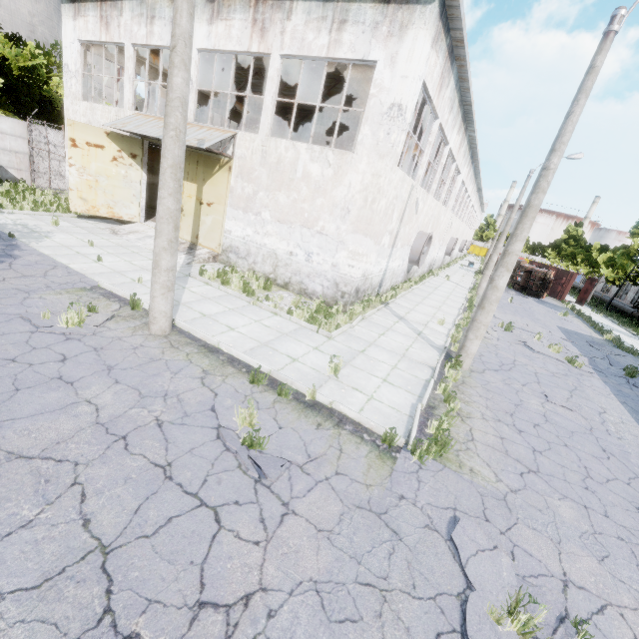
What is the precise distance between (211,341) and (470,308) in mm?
14497

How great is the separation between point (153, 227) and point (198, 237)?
336cm

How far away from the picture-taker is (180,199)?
6.51m

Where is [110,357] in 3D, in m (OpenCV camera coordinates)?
(-3.98, 0.73, 6.08)

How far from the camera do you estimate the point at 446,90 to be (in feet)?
42.4

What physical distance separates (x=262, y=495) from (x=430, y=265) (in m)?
27.2

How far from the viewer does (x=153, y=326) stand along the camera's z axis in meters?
7.22

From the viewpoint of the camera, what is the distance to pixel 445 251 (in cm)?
3406

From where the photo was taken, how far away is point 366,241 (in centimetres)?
1123

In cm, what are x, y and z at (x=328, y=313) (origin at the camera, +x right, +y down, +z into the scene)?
(31, -22, 1060)

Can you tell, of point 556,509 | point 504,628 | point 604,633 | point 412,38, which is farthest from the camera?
point 412,38

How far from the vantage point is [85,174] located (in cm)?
1466

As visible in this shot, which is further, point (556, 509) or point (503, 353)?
point (503, 353)

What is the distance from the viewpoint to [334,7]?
33.1 ft

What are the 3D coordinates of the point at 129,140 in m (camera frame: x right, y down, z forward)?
(-8.84, -8.33, 14.85)

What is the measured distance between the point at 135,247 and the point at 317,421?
1201 centimetres

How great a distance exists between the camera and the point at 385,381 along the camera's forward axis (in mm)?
7867

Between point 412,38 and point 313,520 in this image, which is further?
point 412,38

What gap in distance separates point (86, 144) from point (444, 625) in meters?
19.4

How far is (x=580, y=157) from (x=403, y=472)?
2475 cm

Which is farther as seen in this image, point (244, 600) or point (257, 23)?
point (257, 23)

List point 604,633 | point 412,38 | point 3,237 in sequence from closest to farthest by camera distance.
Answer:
1. point 604,633
2. point 412,38
3. point 3,237

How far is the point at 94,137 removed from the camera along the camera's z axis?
46.8ft
